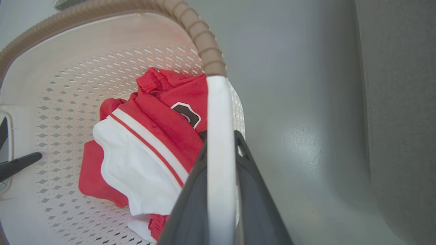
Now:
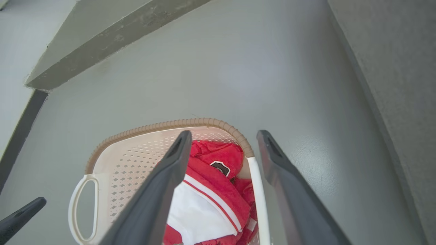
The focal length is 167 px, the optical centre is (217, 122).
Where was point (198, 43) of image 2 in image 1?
out of view
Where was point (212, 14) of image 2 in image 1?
out of view
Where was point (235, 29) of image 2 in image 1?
out of view
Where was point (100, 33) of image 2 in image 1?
out of view
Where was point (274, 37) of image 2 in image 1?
out of view
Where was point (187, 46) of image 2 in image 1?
out of view
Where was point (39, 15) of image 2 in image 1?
out of view
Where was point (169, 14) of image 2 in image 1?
out of view
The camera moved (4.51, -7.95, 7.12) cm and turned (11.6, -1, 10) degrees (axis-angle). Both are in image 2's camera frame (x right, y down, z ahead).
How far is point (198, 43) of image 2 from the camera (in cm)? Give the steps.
Match in image 1: out of view, so can't triangulate
Depth by eye ~ 46.0 cm
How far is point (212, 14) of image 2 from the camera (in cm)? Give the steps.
Match in image 1: out of view, so can't triangulate
Depth by eye ~ 46.5 cm
